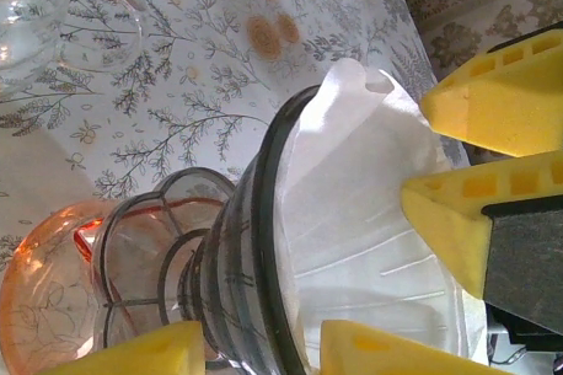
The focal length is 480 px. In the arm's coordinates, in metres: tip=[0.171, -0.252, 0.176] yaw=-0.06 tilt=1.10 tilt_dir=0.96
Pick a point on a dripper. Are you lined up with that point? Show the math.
Dripper: at (245, 277)
Where the gripper would land, going straight down: (262, 342)
Offset right in the image ≈ 0.002 m
Offset up in the image ≈ 0.014 m
Image right, in the arm's axes = (cos(yaw), sin(yaw)) = (cos(-0.06), sin(-0.06)) = (0.998, -0.060)
Image up, in the arm's axes = (-sin(yaw), cos(yaw)) = (0.060, 0.998)
Move = offset right × image right + offset up × image up = 0.002 × (0.998, -0.060) + 0.014 × (0.060, 0.998) = (0.003, 0.014) m
Target = tip + move = (0.171, -0.252) + (0.003, 0.014) = (0.174, -0.238) m
Length of the move = √(0.003² + 0.014²) = 0.014 m
Lined up (within 0.02 m)? 0.014 < 0.02, so yes
